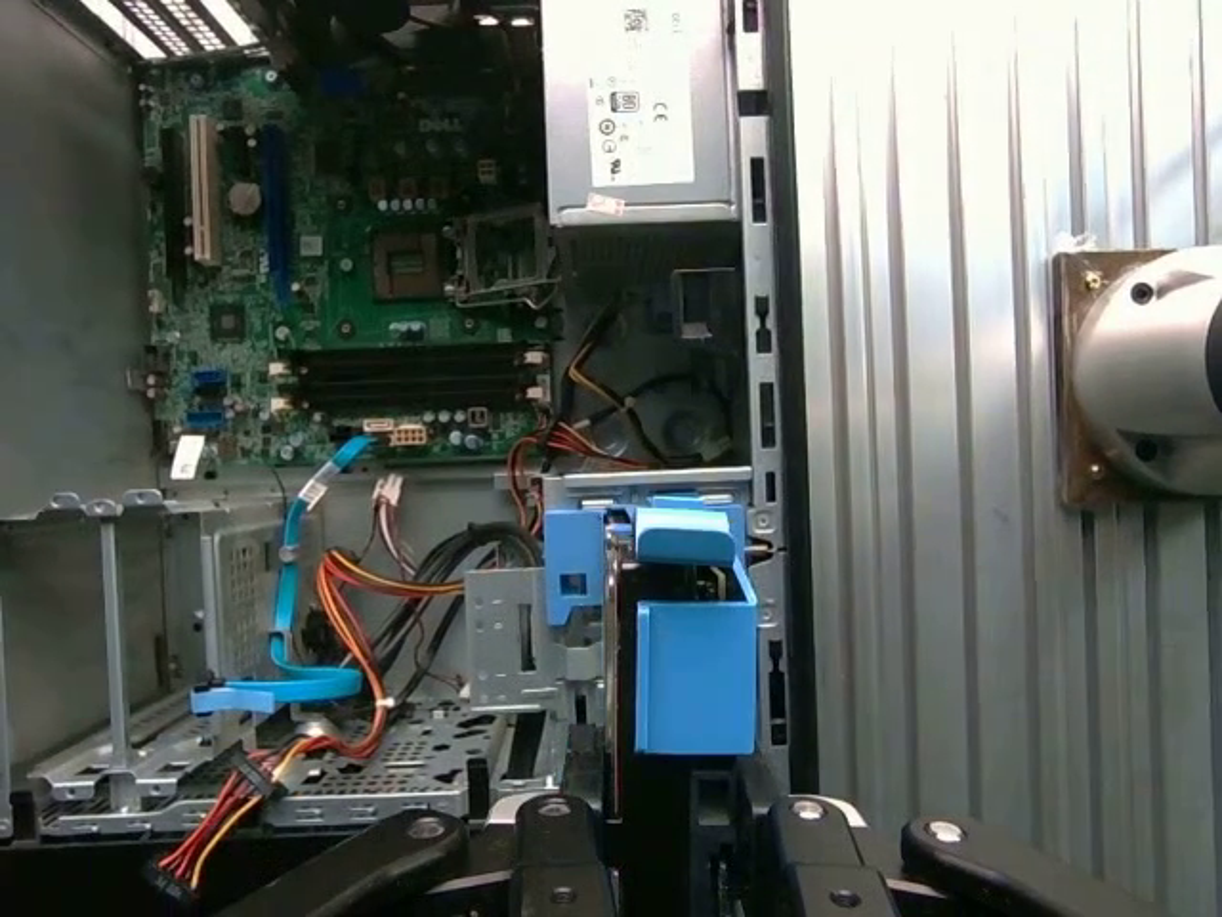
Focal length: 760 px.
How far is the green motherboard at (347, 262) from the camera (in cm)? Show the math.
True size ≈ 24.4 cm
Edge pixels: (149, 266), (548, 258)
Apparent size = √((548 - 149)² + (266 - 258)²) = 399 px
Depth = focal length · true size / apparent size = 760 · 24.4 / 399 = 46.5 cm
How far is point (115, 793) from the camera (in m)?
0.319
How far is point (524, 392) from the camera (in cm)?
45.1
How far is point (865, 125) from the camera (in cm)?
47.3
